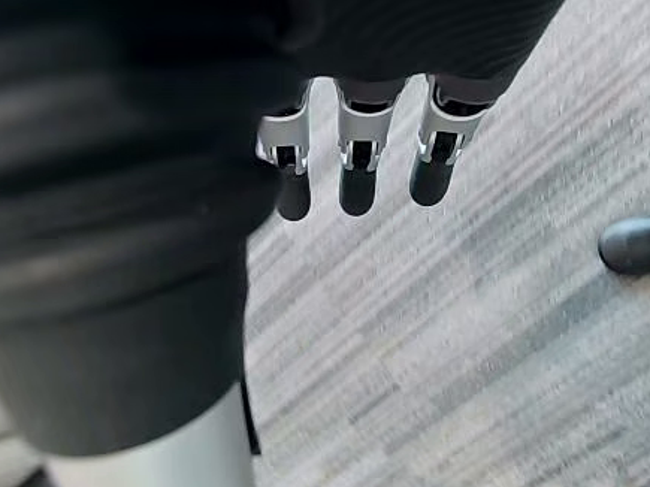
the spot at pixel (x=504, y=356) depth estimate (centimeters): 55
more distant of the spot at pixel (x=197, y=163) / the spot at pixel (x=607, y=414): spot at pixel (x=607, y=414)
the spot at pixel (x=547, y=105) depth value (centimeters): 53
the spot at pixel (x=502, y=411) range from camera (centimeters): 55
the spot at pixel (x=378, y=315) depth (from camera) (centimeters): 62
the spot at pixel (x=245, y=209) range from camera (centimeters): 6
